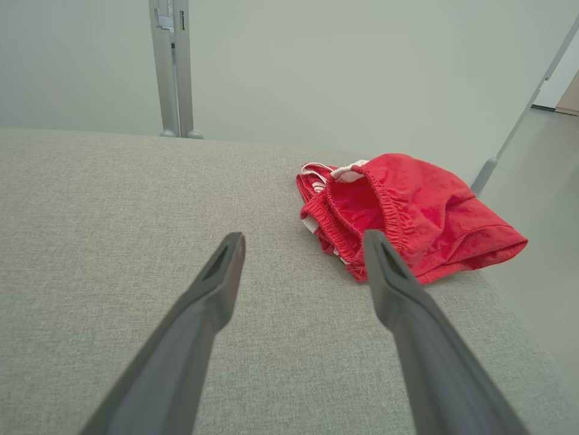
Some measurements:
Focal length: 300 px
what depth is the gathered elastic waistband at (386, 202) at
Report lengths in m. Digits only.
0.284
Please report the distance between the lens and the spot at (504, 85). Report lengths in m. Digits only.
0.756
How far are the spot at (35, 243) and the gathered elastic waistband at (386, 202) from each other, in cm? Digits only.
33.2
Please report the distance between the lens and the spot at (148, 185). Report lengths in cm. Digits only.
36.2
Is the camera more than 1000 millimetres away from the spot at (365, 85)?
No
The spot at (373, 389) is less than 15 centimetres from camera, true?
No
